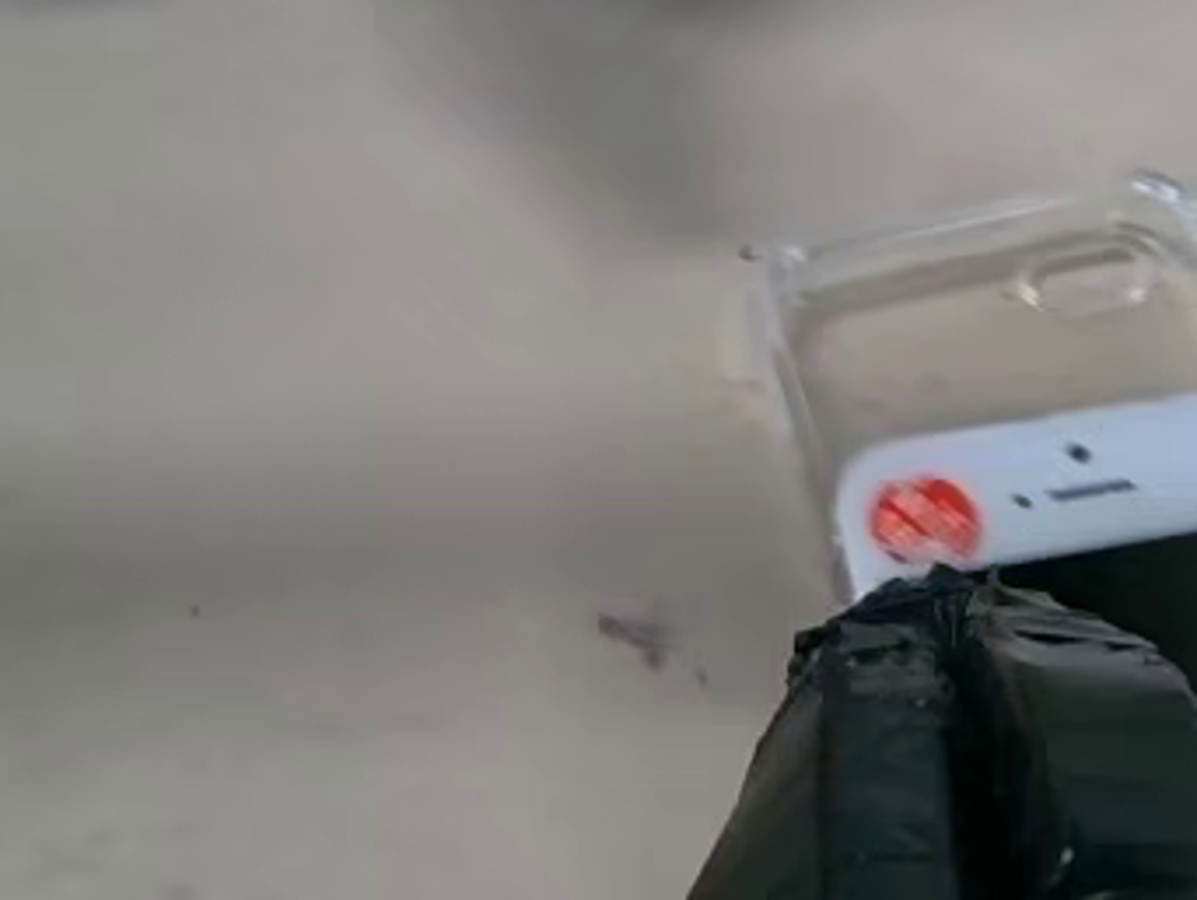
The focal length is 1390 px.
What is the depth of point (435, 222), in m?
0.169
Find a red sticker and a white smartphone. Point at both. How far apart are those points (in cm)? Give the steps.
Red sticker: at (918, 516), depth ≈ 14.6 cm
White smartphone: at (1191, 520), depth ≈ 14.8 cm
Offset across the image ≈ 2.9 cm
Depth offset = 14.8 - 14.6 = 0.2 cm
Total distance = √(offset across the image² + depth offset²) = √(2.9² + 0.2²) = 2.9 cm
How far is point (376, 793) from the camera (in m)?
0.139
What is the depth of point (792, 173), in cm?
17.4
